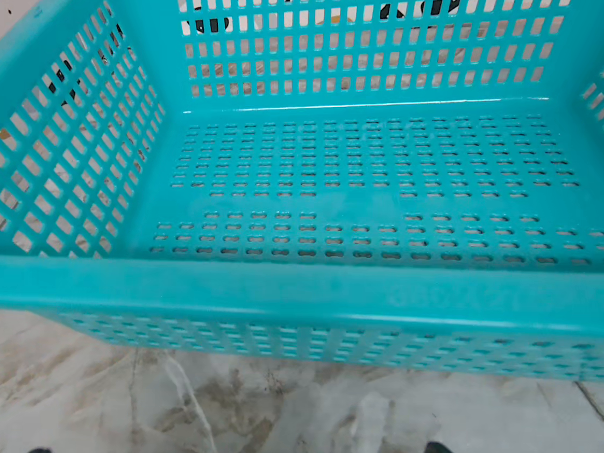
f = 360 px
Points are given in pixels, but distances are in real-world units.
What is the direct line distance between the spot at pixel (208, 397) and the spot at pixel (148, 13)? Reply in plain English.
It comes to 9.4 inches.
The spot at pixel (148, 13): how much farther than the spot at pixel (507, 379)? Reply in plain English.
Around 3.0 inches deeper.
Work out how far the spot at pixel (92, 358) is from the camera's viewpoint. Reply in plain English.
Roughly 6.5 inches.
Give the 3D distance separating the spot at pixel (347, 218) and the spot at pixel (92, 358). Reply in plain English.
Estimated: 6.3 inches.
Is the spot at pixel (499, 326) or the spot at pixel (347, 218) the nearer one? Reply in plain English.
The spot at pixel (499, 326) sits closer.
